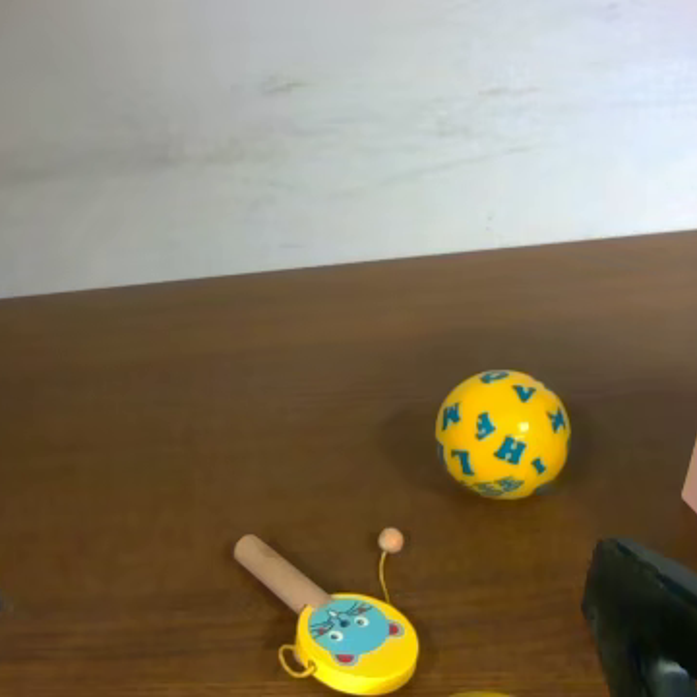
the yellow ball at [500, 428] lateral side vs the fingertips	right
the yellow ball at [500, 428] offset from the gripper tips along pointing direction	7.6 inches
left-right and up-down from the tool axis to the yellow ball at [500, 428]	right 4.0 inches, down 4.0 inches
